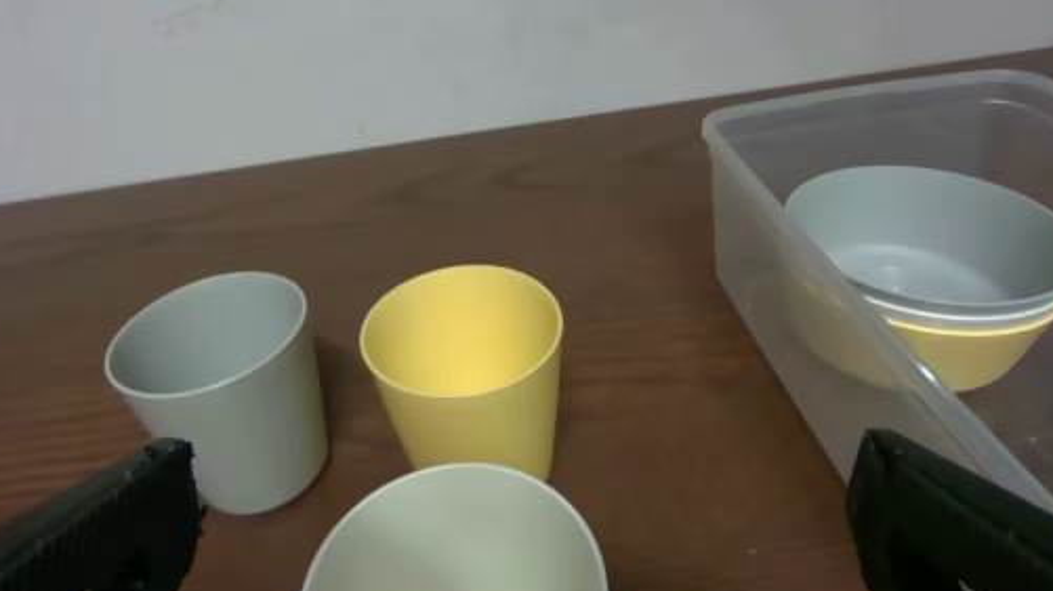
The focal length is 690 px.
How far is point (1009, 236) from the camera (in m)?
0.33
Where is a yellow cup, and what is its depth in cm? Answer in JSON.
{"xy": [459, 335], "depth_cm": 30.0}
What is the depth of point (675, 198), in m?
0.48
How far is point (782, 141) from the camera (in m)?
0.36
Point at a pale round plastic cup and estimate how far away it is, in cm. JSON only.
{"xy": [465, 535], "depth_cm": 21.2}
